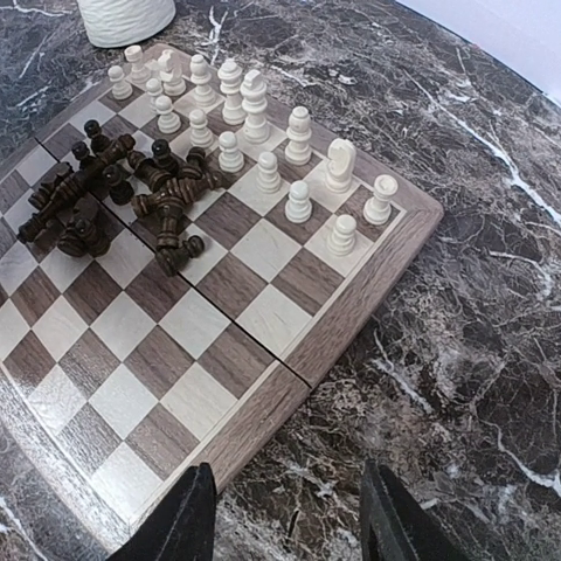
Q1. Estimate how far the board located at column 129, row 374 sits to the left or right of the gripper tips.
A1. 85 millimetres left, approximately.

Q2. Horizontal alignment with the marble located at column 503, row 380 requires moving which way, left or right?
A2. I'm going with right.

Q3. How far in the gripper's pointing direction does the board lie beyond the fingertips?
A3. Roughly 98 millimetres ahead of the tips.

